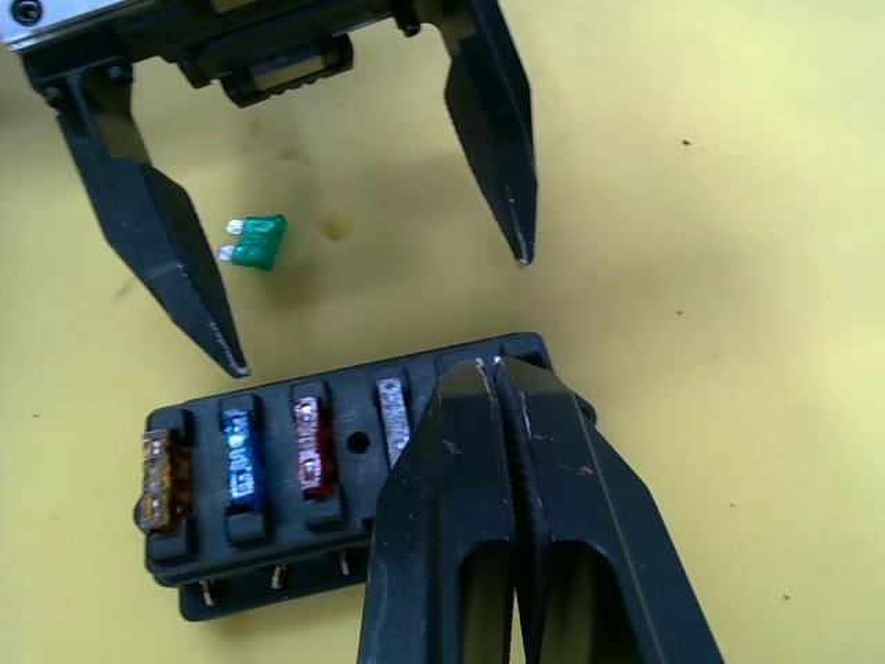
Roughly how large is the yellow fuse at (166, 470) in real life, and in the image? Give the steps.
Real size ≈ 1.9 cm
Edges: (163, 530), (168, 432)
Size in pixels = sqrt((168 - 163)^2 + (530 - 432)^2) = 98 px
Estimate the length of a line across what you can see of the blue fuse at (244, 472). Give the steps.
Real size ≈ 2.0 cm
Edges: (241, 410), (247, 510)
Size in pixels = sqrt((247 - 241)^2 + (510 - 410)^2) = 100 px
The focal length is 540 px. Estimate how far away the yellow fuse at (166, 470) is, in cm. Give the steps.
Depth = focal length * real size / size in pixels = 540 * 1.9 / 98 = 10.5 cm
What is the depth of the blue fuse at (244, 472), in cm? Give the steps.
Depth = focal length * real size / size in pixels = 540 * 2.0 / 100 = 10.8 cm
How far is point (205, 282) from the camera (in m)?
0.124
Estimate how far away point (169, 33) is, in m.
0.122
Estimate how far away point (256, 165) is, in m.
0.182
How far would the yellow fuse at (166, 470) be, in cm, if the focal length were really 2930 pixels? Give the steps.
Depth = focal length * real size / size in pixels = 2930 * 1.9 / 98 = 56.8 cm
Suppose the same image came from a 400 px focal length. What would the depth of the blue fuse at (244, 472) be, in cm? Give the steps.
Depth = focal length * real size / size in pixels = 400 * 2.0 / 100 = 8.0 cm
